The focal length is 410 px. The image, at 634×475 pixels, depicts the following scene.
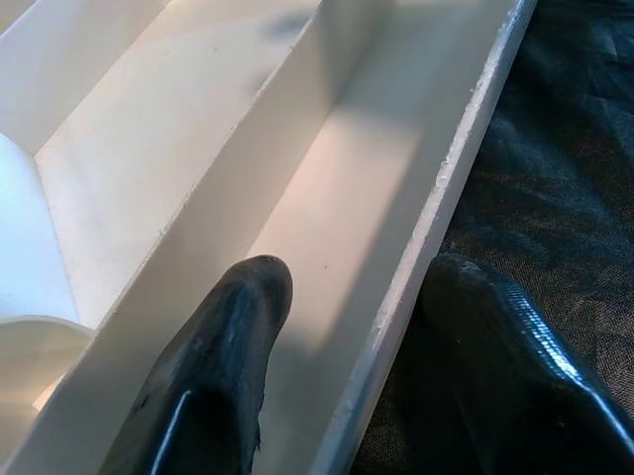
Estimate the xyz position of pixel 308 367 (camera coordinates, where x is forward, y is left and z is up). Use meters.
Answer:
(0.117, 0.004, -0.038)

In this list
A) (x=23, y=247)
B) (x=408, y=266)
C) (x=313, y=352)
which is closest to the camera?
(x=408, y=266)

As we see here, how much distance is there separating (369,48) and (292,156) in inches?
2.37

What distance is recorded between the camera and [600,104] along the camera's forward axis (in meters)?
0.125

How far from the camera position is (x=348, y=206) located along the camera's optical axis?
0.457 ft

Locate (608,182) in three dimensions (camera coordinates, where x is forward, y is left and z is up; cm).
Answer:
(11.1, -8.0, 1.5)

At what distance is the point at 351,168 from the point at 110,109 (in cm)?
15.9

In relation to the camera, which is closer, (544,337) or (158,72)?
(544,337)

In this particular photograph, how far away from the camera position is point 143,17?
0.243 metres

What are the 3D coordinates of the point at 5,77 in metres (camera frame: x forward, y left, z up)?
(0.211, 0.166, 0.084)

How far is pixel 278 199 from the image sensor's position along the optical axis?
5.72 inches

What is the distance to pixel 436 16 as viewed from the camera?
0.168m

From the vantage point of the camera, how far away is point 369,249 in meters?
0.128

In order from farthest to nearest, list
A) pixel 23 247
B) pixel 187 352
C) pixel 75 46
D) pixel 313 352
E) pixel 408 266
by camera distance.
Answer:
1. pixel 75 46
2. pixel 23 247
3. pixel 313 352
4. pixel 408 266
5. pixel 187 352

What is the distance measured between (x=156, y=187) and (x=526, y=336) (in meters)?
0.167

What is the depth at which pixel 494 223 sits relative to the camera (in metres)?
0.114

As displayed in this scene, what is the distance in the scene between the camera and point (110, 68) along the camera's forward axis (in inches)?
9.57

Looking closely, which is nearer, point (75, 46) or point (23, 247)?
point (23, 247)

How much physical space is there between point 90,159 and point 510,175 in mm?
203

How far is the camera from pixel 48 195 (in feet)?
0.706

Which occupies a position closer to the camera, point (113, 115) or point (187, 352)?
point (187, 352)

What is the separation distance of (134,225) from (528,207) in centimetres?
15.8

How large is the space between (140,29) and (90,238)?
0.465ft
